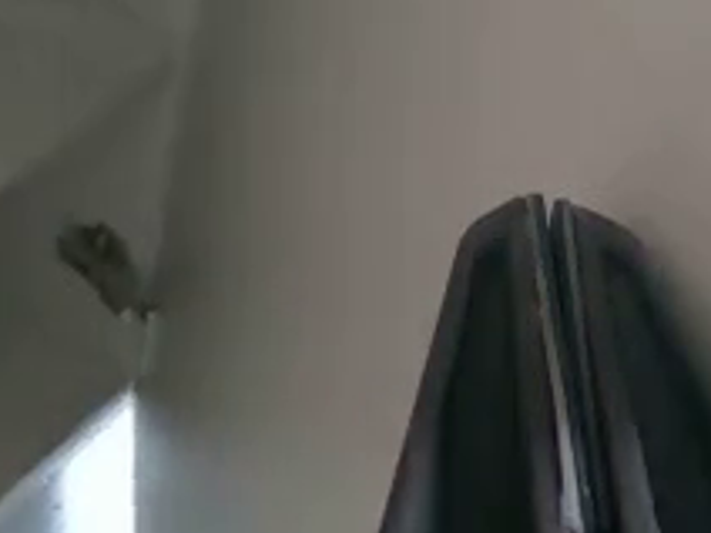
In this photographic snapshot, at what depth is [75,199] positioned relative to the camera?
24.72 inches

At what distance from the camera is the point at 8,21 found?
523 mm

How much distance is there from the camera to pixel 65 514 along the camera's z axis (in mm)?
789

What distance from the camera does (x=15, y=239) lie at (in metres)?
0.68
